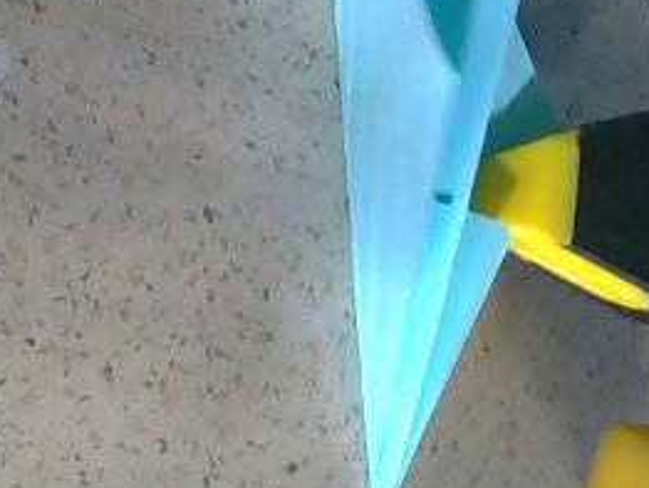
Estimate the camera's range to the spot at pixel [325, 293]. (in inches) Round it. roughly 12 in
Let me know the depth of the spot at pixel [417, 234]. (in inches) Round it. roughly 11 in
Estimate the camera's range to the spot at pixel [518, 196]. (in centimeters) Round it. roughly 30 cm
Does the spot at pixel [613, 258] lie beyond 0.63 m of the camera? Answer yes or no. no
